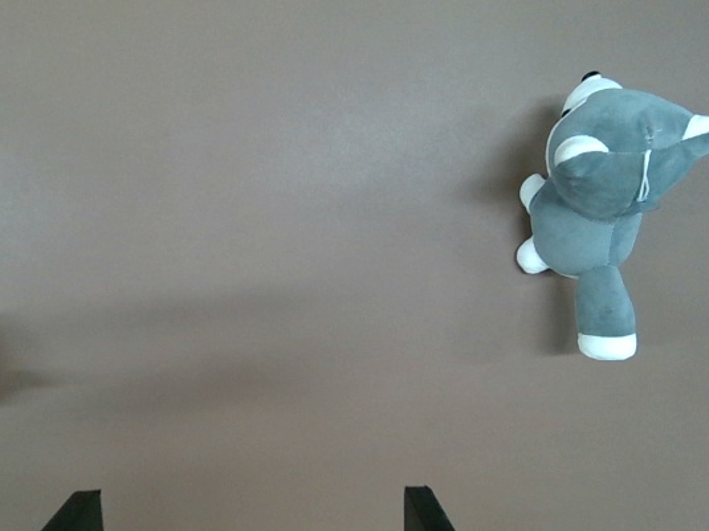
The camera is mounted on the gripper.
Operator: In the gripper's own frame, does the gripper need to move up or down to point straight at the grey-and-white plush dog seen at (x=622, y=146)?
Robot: up
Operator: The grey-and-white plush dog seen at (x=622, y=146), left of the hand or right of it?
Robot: right
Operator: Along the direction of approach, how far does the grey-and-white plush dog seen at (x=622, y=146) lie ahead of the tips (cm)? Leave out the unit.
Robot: 28.5
